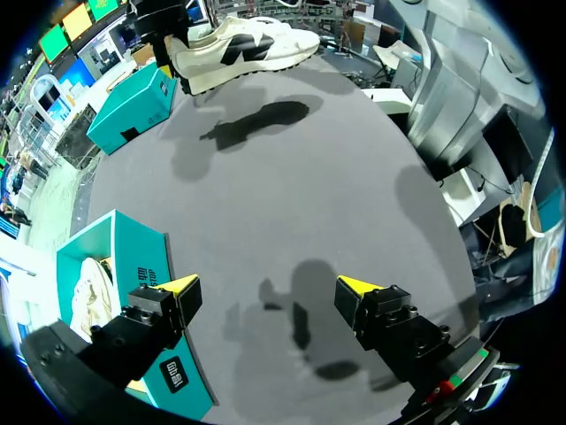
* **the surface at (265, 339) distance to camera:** 253 millimetres
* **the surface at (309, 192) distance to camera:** 341 millimetres
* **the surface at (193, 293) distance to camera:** 93 millimetres
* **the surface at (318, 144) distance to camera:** 381 millimetres
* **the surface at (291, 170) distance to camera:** 361 millimetres
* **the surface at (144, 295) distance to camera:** 60 millimetres
